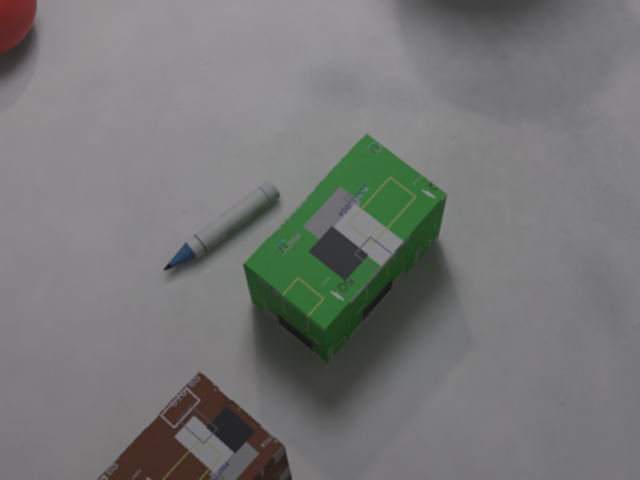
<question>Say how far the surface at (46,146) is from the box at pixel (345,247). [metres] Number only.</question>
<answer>0.259</answer>
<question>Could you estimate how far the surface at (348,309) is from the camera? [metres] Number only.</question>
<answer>0.745</answer>
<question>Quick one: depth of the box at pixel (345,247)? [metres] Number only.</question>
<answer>0.750</answer>
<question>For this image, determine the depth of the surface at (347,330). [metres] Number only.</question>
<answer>0.785</answer>
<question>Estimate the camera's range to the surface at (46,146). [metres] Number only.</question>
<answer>0.867</answer>
